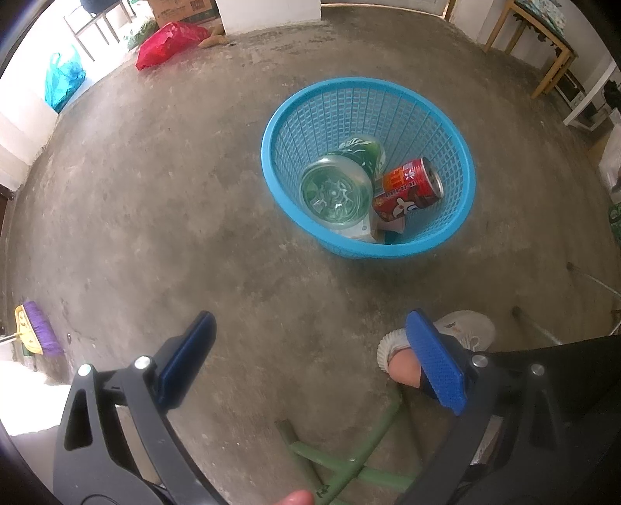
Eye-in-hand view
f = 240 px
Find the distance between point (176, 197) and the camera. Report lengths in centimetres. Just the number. 46.1
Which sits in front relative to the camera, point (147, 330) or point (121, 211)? point (147, 330)
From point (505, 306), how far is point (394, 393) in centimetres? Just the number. 31.2
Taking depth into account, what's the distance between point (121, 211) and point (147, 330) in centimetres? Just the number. 30.7
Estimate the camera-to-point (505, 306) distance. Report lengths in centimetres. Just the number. 39.0
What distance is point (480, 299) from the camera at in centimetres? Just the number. 39.7
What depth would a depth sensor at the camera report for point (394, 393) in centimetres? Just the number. 35.5
